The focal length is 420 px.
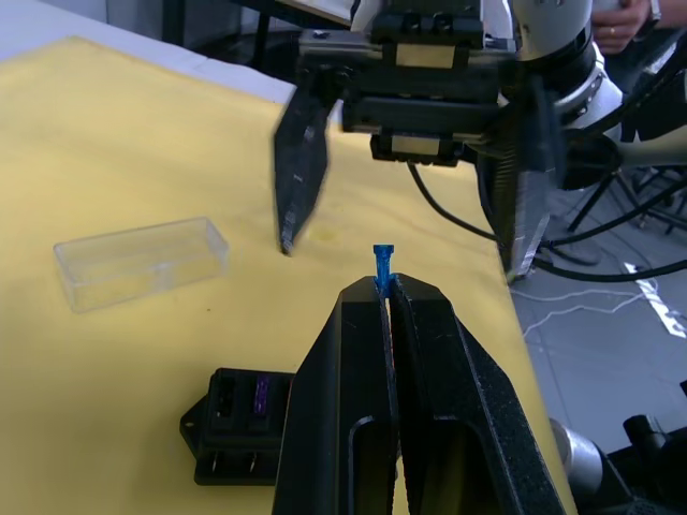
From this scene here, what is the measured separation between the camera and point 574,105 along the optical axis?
10.30 inches

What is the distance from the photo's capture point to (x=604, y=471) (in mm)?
371

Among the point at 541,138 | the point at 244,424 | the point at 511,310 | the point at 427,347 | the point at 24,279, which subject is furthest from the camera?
the point at 511,310

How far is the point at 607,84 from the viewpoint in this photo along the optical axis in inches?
10.54

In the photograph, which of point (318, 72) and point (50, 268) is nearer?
point (318, 72)

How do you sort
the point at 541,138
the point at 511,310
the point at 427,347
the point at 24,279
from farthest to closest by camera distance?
the point at 511,310
the point at 24,279
the point at 541,138
the point at 427,347

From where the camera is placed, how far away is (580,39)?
0.228m

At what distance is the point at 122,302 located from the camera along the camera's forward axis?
245 mm

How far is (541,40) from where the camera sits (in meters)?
0.226

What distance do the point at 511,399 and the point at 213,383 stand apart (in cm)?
15.3

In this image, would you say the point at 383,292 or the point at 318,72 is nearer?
the point at 383,292

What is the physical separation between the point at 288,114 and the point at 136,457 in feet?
0.535

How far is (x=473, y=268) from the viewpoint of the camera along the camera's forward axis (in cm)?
36.0

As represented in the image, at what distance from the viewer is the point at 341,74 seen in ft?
0.476

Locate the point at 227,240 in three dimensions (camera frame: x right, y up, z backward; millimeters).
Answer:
(-82, 9, -300)

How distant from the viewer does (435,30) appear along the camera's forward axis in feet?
0.433

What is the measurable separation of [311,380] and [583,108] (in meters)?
0.279

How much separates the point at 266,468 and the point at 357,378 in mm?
143

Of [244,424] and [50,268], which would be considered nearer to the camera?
[244,424]

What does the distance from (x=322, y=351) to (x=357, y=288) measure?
0.020 meters

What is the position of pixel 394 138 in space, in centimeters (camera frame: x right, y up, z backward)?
(2.0, 4.4, -15.9)

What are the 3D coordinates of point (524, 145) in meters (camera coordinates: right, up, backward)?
(0.053, 0.032, -0.122)

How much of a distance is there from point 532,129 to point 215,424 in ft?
0.526
